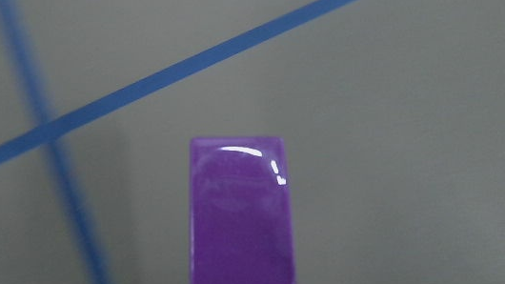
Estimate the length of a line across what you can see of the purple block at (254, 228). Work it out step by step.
Real span ≈ 3.0 cm
Opposite edges: (191, 228), (291, 228)
Span in the image = 291 - 191 = 100 px
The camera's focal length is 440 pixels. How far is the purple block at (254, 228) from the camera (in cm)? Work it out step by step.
Depth = focal length · real span / span in the image = 440 · 3.0 / 100 = 13.2 cm
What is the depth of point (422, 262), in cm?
24.9
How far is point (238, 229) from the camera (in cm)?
13.3
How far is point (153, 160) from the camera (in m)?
0.25
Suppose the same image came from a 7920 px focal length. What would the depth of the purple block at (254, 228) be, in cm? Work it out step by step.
Depth = focal length · real span / span in the image = 7920 · 3.0 / 100 = 237.6 cm
